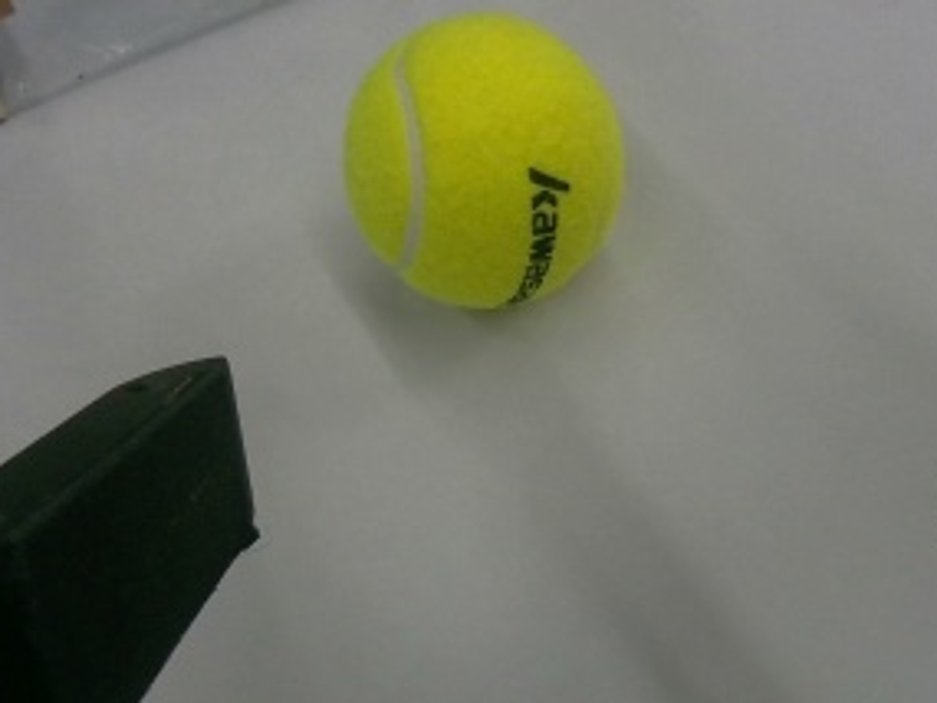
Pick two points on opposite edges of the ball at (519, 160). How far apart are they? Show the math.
Physical size: about 6.3 cm
Edge pixels: (343, 160), (623, 160)
Size in pixels = 623 - 343 = 280 px
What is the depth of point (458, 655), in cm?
16.0
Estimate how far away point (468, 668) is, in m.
0.16
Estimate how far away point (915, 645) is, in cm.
16.0
